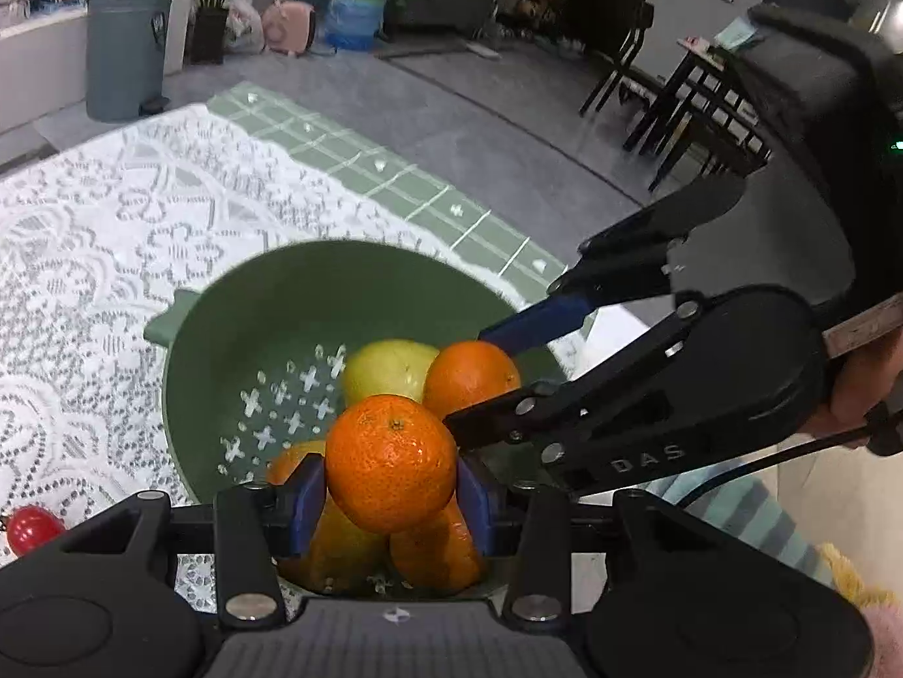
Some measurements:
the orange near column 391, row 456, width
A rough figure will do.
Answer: Approximately 40 mm
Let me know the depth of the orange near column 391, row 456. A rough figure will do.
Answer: Approximately 137 mm
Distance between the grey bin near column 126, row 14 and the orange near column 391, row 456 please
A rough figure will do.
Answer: Approximately 1390 mm
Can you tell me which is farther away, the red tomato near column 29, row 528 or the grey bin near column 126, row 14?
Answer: The grey bin
